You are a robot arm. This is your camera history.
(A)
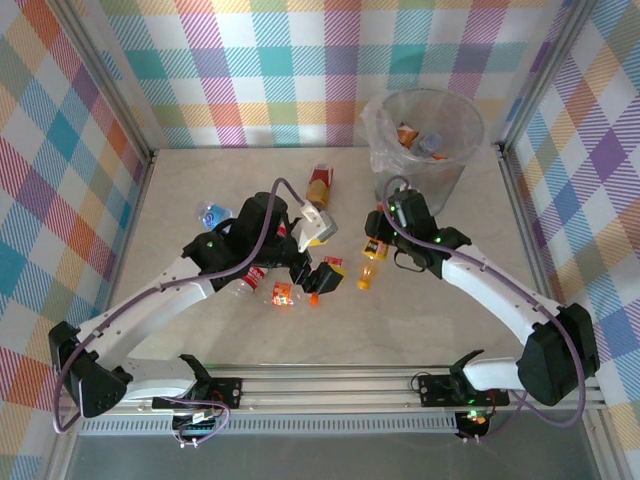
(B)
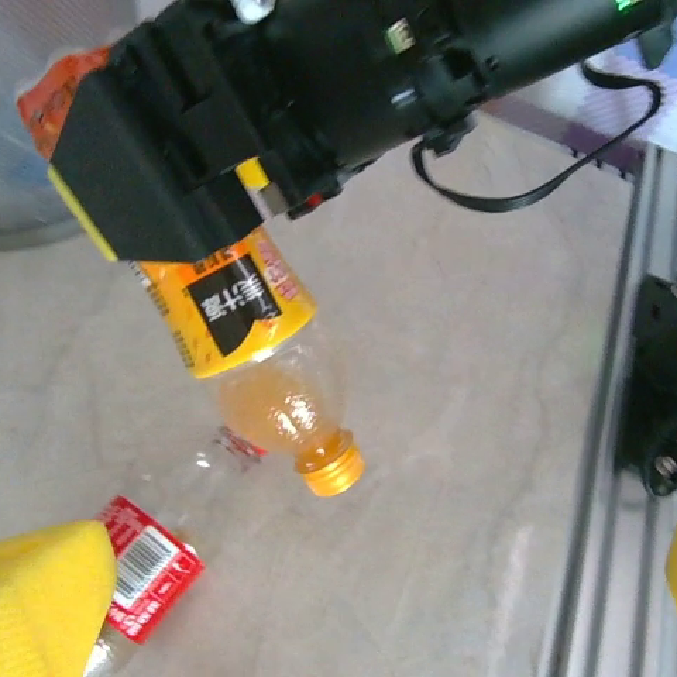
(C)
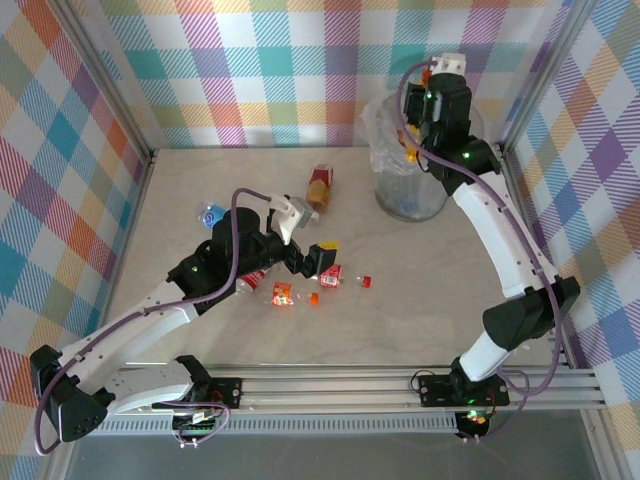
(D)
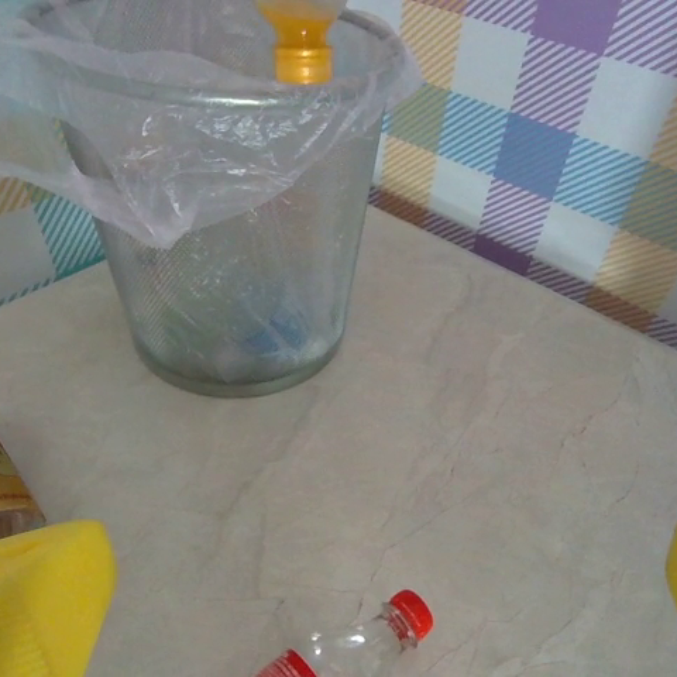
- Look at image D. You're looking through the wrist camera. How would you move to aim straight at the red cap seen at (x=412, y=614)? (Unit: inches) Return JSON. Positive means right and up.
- {"right_in": 0.6, "up_in": -8.9}
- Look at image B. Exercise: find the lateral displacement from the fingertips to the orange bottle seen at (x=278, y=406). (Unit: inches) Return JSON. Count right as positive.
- {"right_in": -1.8}
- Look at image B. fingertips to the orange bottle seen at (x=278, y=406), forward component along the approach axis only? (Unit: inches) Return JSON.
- {"estimate_in": 5.1}
